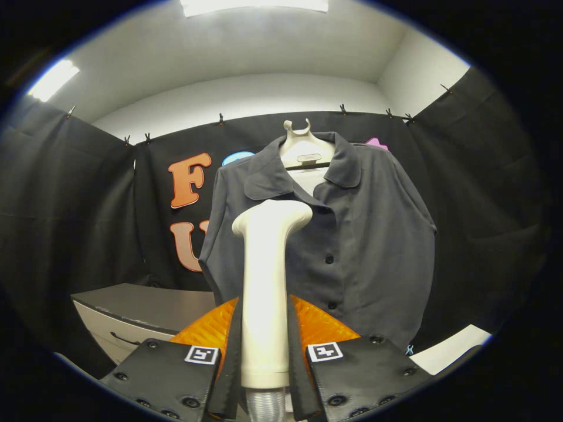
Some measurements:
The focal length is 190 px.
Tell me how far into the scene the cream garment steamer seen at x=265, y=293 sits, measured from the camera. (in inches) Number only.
5
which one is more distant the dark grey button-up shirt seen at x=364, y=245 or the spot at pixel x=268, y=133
spot at pixel x=268, y=133
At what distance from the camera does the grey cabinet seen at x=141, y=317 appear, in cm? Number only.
30
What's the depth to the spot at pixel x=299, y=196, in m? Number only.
0.33
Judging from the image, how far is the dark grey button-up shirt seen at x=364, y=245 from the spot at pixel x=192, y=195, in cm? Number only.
98
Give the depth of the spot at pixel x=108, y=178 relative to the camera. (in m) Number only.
0.78
